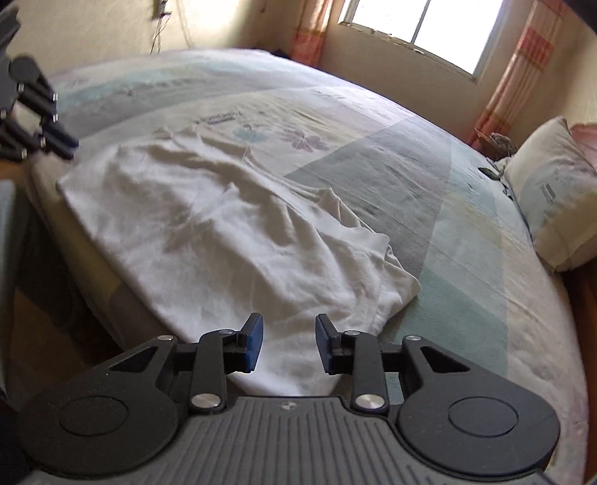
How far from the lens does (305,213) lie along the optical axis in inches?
14.22

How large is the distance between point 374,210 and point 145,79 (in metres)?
0.84

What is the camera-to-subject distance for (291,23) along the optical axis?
2047mm

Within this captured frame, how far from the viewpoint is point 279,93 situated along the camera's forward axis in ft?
2.58

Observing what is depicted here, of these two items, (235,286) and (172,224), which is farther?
(172,224)

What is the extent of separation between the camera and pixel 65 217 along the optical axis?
0.866 feet

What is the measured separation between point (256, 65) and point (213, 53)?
1.232 feet

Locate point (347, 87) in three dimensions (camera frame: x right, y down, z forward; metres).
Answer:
(0.297, -0.856, 1.202)

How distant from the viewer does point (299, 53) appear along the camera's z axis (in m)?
2.12

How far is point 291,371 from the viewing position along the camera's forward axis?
20.2cm

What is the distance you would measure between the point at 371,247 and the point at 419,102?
7.741 ft

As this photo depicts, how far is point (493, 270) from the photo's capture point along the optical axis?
0.42 meters

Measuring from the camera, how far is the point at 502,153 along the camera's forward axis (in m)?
1.29

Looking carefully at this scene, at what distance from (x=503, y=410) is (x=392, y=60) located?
272.4 cm

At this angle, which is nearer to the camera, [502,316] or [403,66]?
[502,316]

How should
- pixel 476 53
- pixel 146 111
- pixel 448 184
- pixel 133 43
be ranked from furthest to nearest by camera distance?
pixel 476 53 > pixel 133 43 > pixel 448 184 > pixel 146 111

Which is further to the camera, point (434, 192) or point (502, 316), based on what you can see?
point (434, 192)

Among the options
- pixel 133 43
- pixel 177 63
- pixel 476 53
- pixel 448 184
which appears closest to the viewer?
pixel 448 184

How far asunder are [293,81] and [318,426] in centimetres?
119.0

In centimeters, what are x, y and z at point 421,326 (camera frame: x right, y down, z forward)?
(15.6, 8.2, 29.4)

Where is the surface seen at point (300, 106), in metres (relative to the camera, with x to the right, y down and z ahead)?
(0.034, -0.433, 0.724)

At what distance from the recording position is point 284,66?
4.076ft

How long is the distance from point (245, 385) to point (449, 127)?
2576mm
